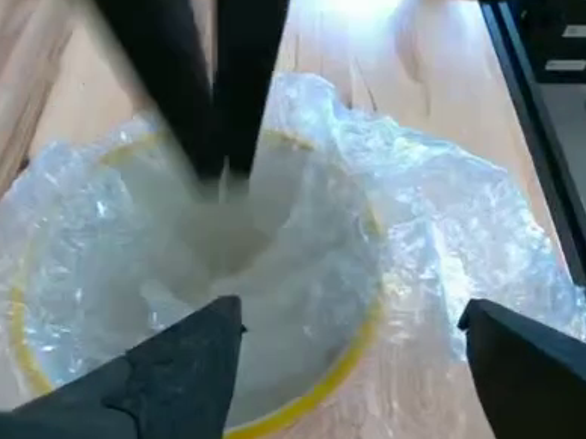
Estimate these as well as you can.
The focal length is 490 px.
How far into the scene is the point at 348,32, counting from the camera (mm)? I'd estimate 338 mm.
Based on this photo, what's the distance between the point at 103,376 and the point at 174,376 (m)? It comes to 0.010 m.
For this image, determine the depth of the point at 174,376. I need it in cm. That's 7.0 cm.
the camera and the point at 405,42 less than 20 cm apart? no
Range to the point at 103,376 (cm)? The depth is 6.9 cm.
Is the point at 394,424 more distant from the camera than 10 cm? yes
